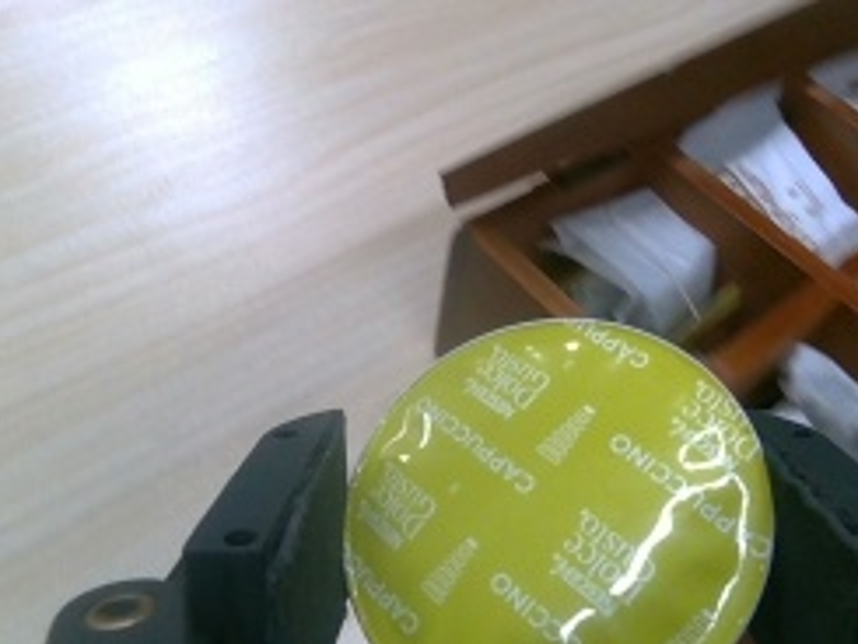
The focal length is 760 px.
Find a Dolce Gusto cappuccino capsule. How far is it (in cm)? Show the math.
Pixel: (558, 540)
Opposite edges: (348, 530), (772, 530)
Size in the image = 772 - 348 = 424 px
Actual size ≈ 4.6 cm
Depth = focal length · actual size / size in the image = 760 · 4.6 / 424 = 8.2 cm
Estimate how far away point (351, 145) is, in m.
0.26
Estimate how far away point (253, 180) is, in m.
0.25
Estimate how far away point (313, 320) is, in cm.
22.1
